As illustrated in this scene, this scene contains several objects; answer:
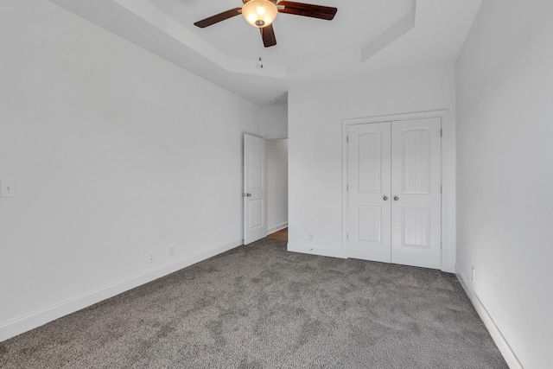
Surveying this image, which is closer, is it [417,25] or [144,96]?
[417,25]

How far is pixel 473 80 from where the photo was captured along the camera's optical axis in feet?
7.98

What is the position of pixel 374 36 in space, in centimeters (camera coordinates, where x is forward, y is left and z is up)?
(293, -110, 166)

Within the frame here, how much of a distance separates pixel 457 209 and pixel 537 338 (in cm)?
206

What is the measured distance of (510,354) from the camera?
1605mm

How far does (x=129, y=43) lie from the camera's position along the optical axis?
2.75 metres

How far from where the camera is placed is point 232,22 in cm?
268

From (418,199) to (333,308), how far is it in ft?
6.40

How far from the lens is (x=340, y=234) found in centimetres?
384

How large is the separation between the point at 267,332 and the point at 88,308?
168 centimetres

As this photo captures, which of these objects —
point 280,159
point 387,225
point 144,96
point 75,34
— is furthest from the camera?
point 280,159

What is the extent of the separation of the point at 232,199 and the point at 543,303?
3.75m

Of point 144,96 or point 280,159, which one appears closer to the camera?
point 144,96

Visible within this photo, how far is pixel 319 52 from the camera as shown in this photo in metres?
3.31

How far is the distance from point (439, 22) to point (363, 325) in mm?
2757

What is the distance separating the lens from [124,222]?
2.73 m

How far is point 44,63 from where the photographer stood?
83.4 inches

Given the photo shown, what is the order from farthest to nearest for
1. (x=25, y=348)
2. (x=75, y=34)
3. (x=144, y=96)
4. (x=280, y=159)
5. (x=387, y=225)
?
(x=280, y=159) → (x=387, y=225) → (x=144, y=96) → (x=75, y=34) → (x=25, y=348)

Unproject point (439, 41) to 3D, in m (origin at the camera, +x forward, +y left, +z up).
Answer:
(2.70, -1.69, 1.49)

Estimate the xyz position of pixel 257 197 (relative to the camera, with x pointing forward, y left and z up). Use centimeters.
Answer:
(489, 35, -24)

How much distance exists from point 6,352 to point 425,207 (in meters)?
4.17

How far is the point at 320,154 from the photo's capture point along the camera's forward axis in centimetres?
395

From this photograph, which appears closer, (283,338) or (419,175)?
(283,338)
